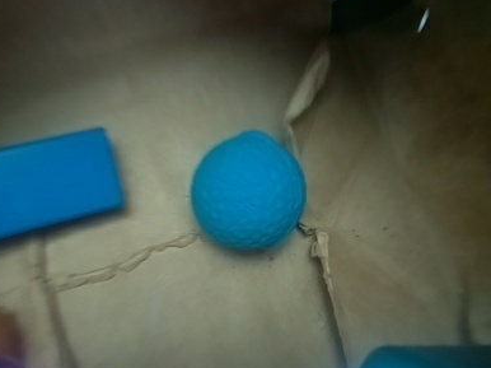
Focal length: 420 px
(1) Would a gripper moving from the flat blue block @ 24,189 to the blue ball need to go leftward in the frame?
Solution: no
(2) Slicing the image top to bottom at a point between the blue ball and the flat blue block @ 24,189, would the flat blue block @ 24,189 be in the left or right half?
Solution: left
